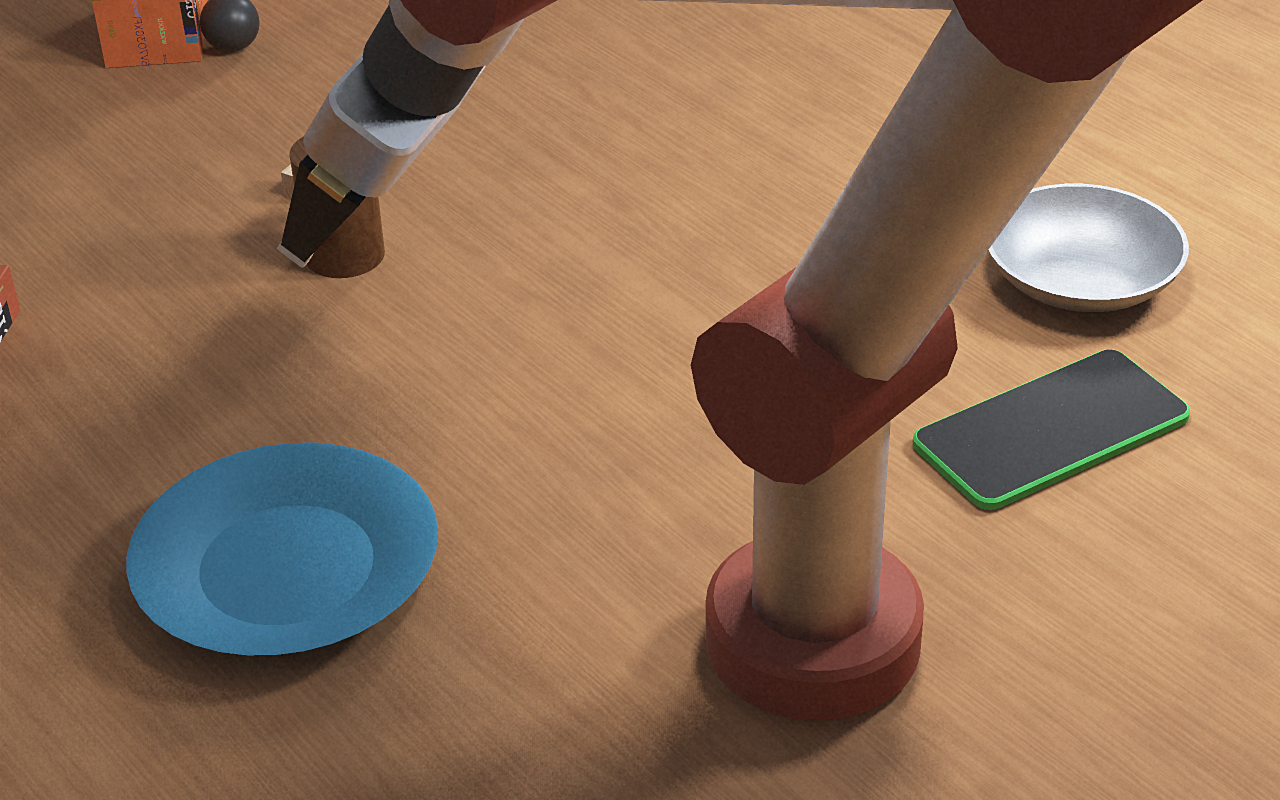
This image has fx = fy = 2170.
how far is the plate at <282, 548> from the bowl at <1090, 248> in real life
I need it in meters. Reply in plain English.
Answer: Just about 0.55 m.
how far is the phone at <1049, 428> from the ball at <229, 24> in real life
I need it in meters. Reply in plain English.
Answer: Approximately 0.69 m.
What's the range from the camera to the plate at <282, 548> in meters? Reply in plain English.
Answer: It's about 1.17 m away.
how far away is the bowl at <1090, 248> from the camera in this shot
I need it in meters. Reply in plain English.
Answer: Somewhere near 1.37 m.
which is nearer, the ball at <229, 24> or the phone at <1049, 428>
Reply in plain English.
Answer: The phone sits closer.
Work out how far the spot at pixel <327, 246> is from the spot at pixel <1065, 240>. I need it in meters. Reply in plain English.
Answer: Roughly 0.46 m in a straight line.
Please report the distance between the lens and the spot at pixel <557, 246>. I need it in meters. Reply in plain English.
Answer: That's 1.39 m.
Give me the range from the camera to the spot at pixel <820, 599>. I need it in meters. Reply in plain English.
Answer: 1.05 m.
